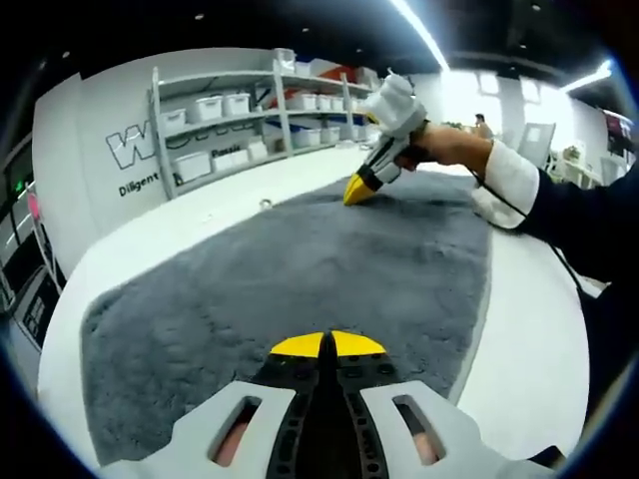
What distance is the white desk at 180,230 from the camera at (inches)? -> 14.4
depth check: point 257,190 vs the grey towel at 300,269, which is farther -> point 257,190
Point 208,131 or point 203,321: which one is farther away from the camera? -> point 208,131
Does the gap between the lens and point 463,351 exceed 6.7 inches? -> no
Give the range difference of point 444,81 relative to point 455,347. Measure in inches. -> 139.6
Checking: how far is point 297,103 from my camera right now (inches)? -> 101.6
